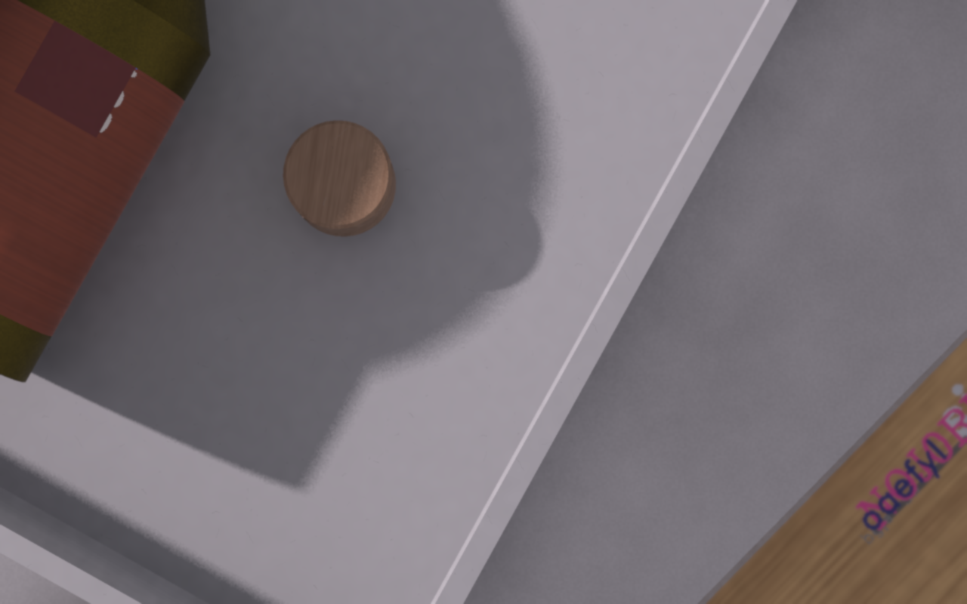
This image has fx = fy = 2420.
camera to the cylinder at (339, 178) distance pls
A: 0.69 m
B: 0.17 m
C: 1.37 m
D: 0.34 m
=> A: 0.69 m
Point (341, 529): more than 0.3 m from the lens or not?
A: No
B: Yes
=> B: Yes
How far does point (423, 65) lie from the point of view of this shot?
A: 0.35 m
B: 0.72 m
C: 0.08 m
D: 0.17 m
=> B: 0.72 m
What's the z-distance of point (217, 125) from the camera?
A: 0.72 m
B: 0.46 m
=> A: 0.72 m
Depth reading at point (171, 214)?
A: 0.72 m
B: 0.33 m
C: 1.58 m
D: 3.46 m
=> A: 0.72 m
Please report the distance between the lens and point (296, 518).
A: 0.71 m
B: 1.31 m
C: 2.43 m
D: 0.39 m
=> A: 0.71 m
Between point (379, 78) and the cylinder at (339, 178), how far is it?
A: 0.05 m
B: 0.02 m
C: 0.10 m
=> A: 0.05 m
Check whether the distance from the camera to point (670, 17) exceeds 0.37 m.
A: Yes
B: No
=> A: Yes
